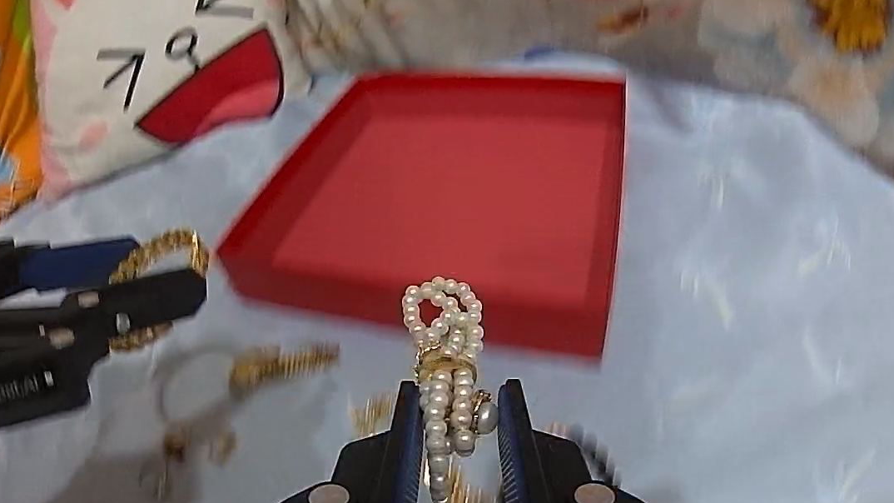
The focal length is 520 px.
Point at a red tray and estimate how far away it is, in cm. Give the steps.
Position in the image: (492, 184)
Edges: (273, 175), (619, 220)
Size in the image = √((619 − 273)² + (220 − 175)²) = 349 px
Real size ≈ 25.2 cm
Distance = focal length × real size / size in the image = 520 × 25.2 / 349 = 37.5 cm
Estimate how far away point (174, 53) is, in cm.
47.6
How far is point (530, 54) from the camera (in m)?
0.478
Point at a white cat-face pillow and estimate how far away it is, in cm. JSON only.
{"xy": [159, 30], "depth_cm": 46.1}
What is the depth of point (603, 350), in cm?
26.3
